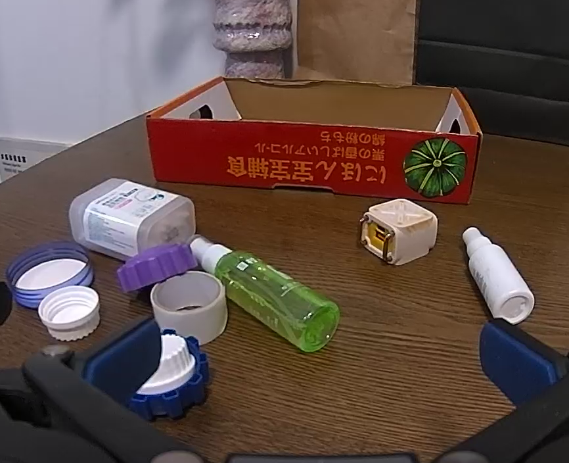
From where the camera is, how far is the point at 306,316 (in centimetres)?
26.3

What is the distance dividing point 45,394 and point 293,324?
0.657 ft

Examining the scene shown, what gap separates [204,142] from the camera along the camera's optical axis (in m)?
0.474

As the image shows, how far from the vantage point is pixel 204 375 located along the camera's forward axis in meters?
0.246

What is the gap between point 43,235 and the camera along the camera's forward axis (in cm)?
40.9

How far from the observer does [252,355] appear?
0.906 feet

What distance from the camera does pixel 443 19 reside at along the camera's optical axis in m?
0.627

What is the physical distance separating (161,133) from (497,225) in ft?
1.107

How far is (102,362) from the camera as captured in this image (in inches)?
3.87

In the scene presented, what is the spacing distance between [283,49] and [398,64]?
8.75 inches

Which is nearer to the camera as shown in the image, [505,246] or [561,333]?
[561,333]

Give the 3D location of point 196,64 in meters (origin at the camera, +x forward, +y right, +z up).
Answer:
(0.932, -0.180, 0.332)

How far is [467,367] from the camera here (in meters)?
0.259

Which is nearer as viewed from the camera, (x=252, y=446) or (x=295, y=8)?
(x=252, y=446)

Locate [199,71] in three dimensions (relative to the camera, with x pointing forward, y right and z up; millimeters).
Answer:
(936, -175, 319)

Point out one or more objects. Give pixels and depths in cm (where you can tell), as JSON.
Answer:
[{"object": "white spray bottle", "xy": [497, 274], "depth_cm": 29.3}, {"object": "blue-and-white cap", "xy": [171, 373]}, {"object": "clear labelled jar", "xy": [132, 218]}, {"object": "cream cube", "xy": [398, 231], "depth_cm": 34.2}, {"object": "green bottle", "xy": [278, 300], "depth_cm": 27.8}, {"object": "open red cardboard box", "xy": [315, 162], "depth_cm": 45.8}]

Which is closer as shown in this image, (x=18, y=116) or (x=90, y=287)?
(x=90, y=287)

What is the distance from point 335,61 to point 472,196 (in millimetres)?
393
